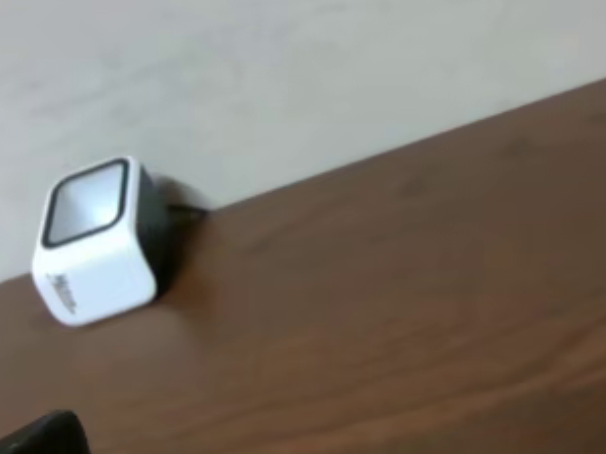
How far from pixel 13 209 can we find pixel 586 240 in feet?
1.683

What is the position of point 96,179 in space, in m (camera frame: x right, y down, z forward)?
(-0.164, -0.039, 0.568)

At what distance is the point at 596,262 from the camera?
0.353m

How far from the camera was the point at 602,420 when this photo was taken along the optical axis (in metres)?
0.270

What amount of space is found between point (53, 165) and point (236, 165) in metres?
0.160

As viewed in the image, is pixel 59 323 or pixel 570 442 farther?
pixel 59 323

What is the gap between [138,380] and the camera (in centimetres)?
45.2

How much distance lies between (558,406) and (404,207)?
0.233 m

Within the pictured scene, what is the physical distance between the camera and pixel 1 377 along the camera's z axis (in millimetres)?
528

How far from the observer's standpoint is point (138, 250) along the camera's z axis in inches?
20.05

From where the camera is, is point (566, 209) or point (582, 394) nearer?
point (582, 394)

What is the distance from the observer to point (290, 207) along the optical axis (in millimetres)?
573

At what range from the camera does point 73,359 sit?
50.7 cm

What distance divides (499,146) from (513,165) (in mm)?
37

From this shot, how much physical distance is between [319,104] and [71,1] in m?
0.209

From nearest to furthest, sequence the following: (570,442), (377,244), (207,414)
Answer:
(570,442) → (207,414) → (377,244)

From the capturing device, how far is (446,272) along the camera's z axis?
406 mm

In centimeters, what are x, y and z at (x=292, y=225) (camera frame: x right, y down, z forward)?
(-0.6, -0.1, 54.5)

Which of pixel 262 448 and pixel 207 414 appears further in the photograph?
pixel 207 414

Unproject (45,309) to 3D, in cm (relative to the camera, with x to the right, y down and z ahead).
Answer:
(-21.4, 7.0, 60.0)

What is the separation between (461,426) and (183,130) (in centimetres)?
38.8

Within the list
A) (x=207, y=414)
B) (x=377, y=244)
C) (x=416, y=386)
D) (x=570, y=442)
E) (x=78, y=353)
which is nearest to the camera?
(x=570, y=442)

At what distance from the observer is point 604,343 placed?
304 mm
